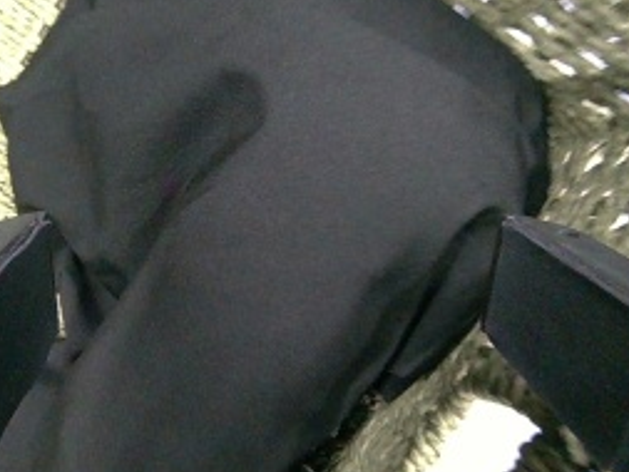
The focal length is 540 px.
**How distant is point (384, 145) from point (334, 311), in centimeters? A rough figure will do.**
~5 cm

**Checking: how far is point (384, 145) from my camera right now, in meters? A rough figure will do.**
Around 0.17 m.

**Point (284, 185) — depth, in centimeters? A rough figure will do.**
I'd estimate 17 cm.

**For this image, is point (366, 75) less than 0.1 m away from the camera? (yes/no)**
No

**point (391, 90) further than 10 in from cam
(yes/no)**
No

